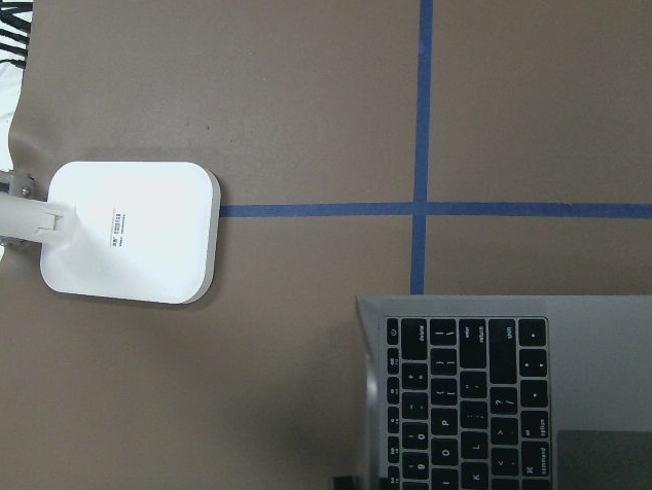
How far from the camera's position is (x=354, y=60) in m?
0.391

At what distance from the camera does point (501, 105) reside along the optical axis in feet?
1.163

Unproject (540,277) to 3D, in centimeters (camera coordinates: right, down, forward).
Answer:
(15.1, 2.3, 33.6)

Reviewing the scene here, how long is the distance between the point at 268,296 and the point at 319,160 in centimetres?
11.9

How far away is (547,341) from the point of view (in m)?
0.324

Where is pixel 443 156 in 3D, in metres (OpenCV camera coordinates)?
(0.089, -0.067, 0.363)

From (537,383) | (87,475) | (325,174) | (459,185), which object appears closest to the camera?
(537,383)

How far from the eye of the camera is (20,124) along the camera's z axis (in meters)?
0.480

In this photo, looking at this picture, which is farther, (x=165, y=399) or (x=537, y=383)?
(x=165, y=399)

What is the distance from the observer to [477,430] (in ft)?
1.085

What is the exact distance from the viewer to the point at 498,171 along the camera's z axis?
13.79 inches

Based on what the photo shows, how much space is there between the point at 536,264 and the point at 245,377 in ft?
0.787

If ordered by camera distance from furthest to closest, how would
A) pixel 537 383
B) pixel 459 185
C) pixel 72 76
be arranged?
1. pixel 72 76
2. pixel 459 185
3. pixel 537 383

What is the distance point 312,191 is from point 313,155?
3.0 cm

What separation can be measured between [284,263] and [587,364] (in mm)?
230

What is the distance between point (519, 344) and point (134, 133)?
373 mm

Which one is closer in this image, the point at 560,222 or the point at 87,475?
the point at 560,222

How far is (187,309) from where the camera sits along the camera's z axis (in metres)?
0.409

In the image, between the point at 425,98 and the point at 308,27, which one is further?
the point at 308,27

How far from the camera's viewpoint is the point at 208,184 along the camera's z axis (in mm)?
401

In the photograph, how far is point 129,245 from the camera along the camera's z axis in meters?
0.416

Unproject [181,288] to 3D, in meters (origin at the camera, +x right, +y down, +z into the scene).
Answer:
(-0.121, 0.037, 0.399)

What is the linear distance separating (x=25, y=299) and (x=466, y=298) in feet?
1.335
